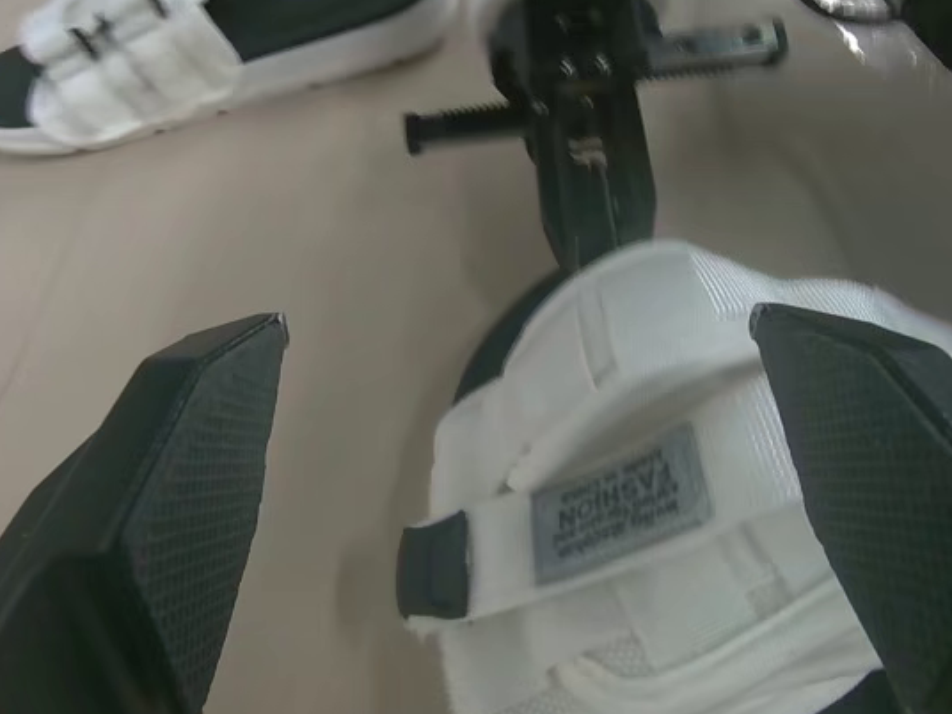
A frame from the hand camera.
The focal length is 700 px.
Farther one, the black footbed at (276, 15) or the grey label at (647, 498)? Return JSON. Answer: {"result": "black footbed"}
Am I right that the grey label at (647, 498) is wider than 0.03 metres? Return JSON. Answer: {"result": false}
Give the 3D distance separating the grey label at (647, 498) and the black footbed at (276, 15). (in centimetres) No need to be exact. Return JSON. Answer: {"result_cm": 30}
